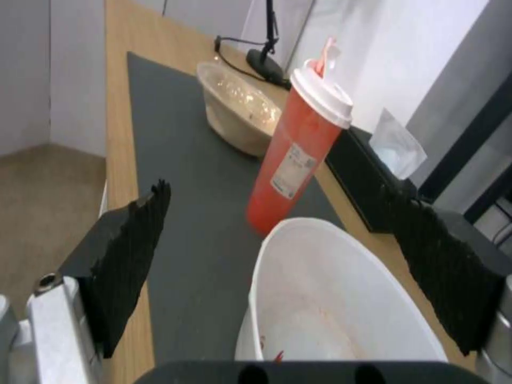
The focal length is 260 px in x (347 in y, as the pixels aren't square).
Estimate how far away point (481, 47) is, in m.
0.625
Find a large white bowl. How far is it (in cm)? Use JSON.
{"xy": [224, 87], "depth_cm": 55.3}
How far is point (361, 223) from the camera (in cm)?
58.7
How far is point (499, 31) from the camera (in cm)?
61.5
